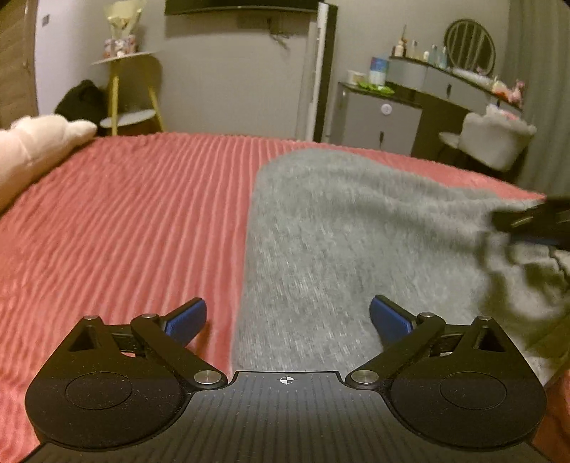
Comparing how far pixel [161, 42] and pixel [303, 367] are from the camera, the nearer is pixel [303, 367].
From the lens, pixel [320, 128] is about 4.6 feet away.
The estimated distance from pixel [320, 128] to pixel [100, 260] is 4.6 feet.
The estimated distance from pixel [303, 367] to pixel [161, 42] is 6.4 feet.
